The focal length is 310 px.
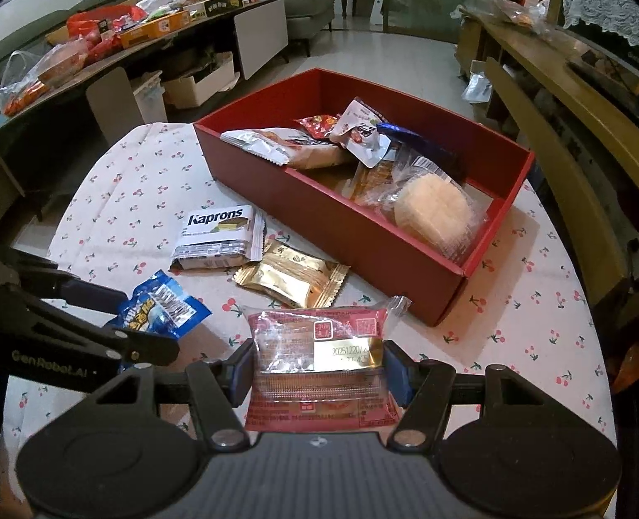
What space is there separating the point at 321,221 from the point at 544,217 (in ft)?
0.838

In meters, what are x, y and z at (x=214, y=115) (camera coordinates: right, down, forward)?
(-0.109, -0.151, 0.285)

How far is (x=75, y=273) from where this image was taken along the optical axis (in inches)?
10.09

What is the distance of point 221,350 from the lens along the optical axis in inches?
8.21

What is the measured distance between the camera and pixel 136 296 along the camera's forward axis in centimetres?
19.3

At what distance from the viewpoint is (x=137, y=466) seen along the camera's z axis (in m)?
0.040

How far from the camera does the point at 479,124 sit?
25.7cm

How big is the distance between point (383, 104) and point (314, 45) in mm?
1823

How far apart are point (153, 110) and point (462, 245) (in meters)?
0.790

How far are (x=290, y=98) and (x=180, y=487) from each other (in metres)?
0.390

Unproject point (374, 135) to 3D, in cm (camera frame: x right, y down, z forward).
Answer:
(5.4, -12.4, 28.9)

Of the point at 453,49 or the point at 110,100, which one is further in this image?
the point at 453,49

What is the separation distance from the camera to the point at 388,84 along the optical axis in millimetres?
1182

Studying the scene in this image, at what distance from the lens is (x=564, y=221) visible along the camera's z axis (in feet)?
0.952

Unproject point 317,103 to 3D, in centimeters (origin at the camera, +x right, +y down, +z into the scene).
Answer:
(-0.3, -21.1, 38.2)

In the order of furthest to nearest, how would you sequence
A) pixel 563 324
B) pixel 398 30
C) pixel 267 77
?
1. pixel 398 30
2. pixel 267 77
3. pixel 563 324

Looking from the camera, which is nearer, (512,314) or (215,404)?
(215,404)

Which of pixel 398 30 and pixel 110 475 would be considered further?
pixel 398 30

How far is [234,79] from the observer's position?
93.6cm

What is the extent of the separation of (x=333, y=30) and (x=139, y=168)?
8.064 ft

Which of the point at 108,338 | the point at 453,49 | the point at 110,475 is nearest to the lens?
the point at 110,475

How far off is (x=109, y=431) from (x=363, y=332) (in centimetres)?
10.0

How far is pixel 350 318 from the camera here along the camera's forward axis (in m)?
0.128
